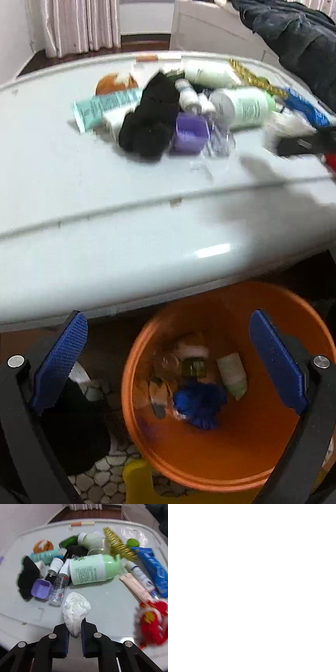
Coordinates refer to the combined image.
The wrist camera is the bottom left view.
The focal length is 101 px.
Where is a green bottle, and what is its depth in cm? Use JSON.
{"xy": [91, 570], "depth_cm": 15.2}
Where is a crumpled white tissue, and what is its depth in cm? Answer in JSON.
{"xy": [76, 610], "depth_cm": 9.6}
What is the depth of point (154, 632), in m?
0.091
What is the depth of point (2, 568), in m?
0.277
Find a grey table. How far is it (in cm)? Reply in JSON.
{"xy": [107, 610], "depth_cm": 15.5}
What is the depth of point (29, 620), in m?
0.169
